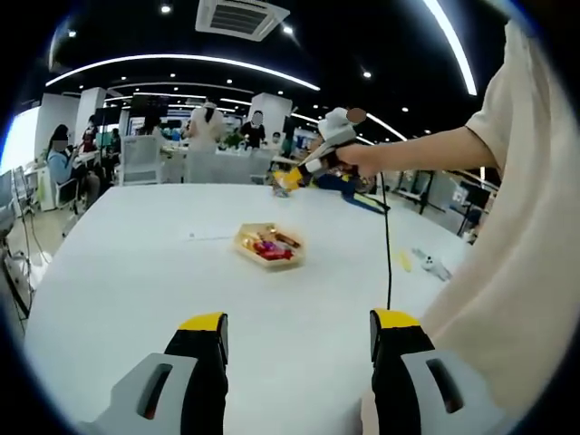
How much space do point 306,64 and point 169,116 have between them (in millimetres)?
4675

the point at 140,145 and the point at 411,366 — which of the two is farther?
the point at 140,145

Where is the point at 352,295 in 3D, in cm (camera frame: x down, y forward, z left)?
(17.3, 42.5, -13.6)

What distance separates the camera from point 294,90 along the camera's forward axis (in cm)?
457.5

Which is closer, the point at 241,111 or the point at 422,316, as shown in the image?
the point at 422,316

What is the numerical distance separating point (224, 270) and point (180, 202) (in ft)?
1.539

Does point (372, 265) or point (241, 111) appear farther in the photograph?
point (241, 111)

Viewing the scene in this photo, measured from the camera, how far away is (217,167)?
44.86 inches

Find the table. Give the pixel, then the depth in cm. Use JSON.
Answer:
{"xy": [136, 272], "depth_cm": 31.1}

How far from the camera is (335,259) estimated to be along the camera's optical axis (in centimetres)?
56.8

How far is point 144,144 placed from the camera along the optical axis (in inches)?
53.01

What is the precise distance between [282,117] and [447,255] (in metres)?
5.517

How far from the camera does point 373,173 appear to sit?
35.1 centimetres

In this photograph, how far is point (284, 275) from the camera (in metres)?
0.451

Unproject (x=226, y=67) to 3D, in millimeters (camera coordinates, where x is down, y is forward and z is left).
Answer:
(-3881, 3367, 1715)

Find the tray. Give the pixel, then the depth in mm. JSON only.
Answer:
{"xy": [268, 248], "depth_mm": 504}

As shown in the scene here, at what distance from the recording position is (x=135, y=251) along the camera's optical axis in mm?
366

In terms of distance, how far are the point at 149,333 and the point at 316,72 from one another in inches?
186.42

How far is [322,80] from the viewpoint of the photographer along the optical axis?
3.608 m
